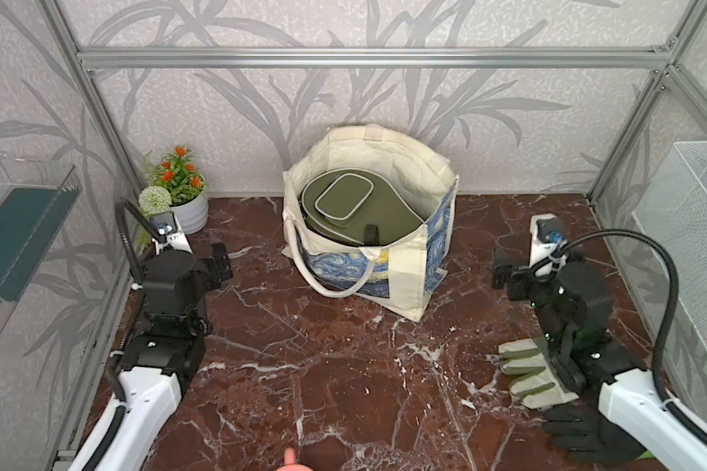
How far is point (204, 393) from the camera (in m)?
0.906
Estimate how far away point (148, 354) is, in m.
0.571
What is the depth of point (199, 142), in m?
1.150
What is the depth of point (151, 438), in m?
0.519
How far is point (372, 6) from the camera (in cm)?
90.8
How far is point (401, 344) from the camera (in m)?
0.973
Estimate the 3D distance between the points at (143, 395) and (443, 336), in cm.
62.5
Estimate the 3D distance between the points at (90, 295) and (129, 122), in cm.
40.0
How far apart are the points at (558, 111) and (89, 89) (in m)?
1.025
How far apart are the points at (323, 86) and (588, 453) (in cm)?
87.5
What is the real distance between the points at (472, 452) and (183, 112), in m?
0.922
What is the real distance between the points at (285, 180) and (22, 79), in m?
0.490
